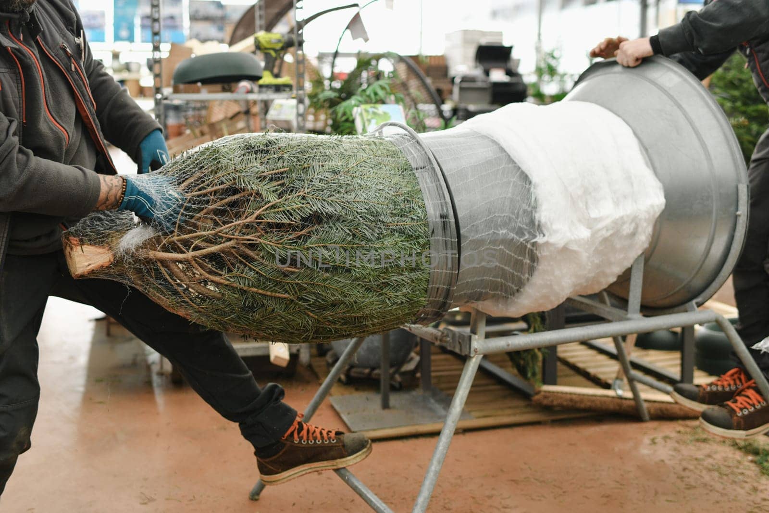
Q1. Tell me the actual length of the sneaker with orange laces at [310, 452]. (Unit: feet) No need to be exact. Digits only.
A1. 1

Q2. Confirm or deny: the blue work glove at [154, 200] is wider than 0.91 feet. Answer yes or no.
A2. no

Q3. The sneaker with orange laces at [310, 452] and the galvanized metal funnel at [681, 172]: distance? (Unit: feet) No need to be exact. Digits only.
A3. 4

